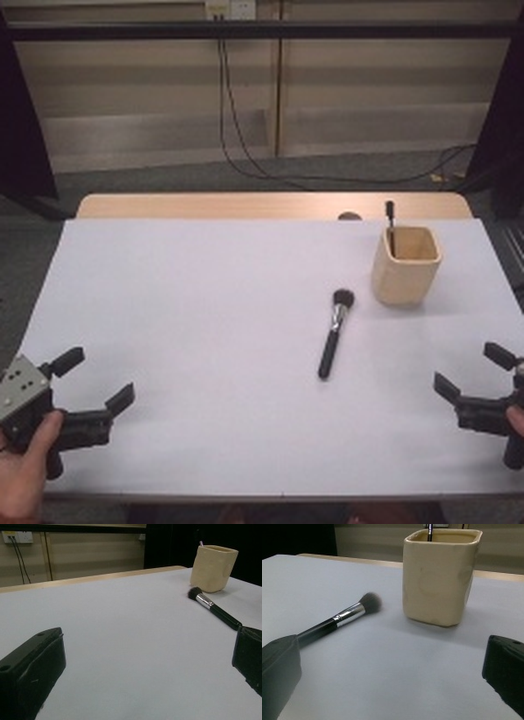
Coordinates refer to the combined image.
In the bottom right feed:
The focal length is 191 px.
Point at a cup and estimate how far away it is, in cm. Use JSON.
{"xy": [439, 572], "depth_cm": 21.3}
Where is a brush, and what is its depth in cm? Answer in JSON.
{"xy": [339, 618], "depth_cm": 27.2}
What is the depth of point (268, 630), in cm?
28.5
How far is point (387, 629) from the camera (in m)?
0.264
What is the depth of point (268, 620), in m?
0.307
